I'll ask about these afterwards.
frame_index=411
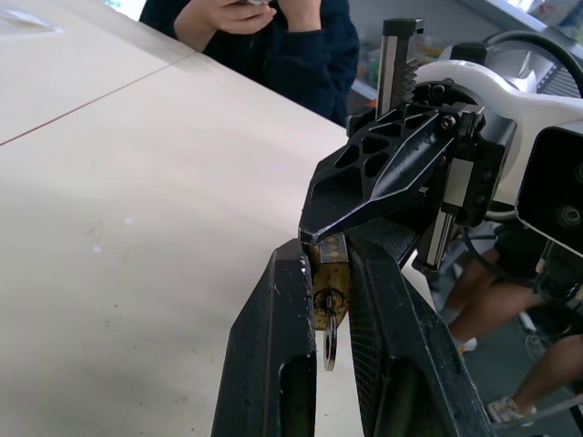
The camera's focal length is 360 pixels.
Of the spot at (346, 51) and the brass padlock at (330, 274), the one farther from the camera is the spot at (346, 51).
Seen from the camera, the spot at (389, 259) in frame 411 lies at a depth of 8.0 cm.
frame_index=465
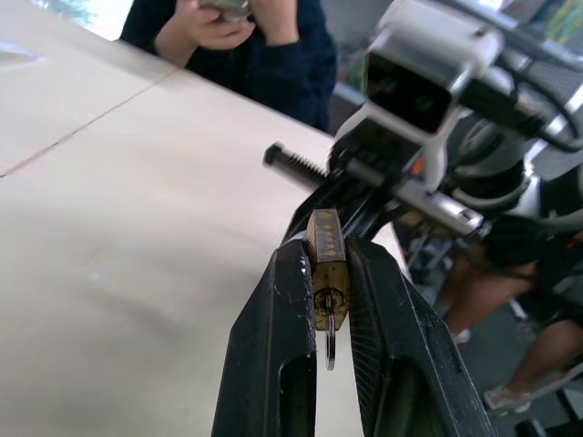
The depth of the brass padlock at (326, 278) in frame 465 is 8.9 cm.
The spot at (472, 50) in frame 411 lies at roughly 15.5 cm from the camera.
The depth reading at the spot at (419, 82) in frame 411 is 14.7 cm.
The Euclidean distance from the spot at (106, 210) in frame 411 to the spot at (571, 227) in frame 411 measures 25.1 cm.
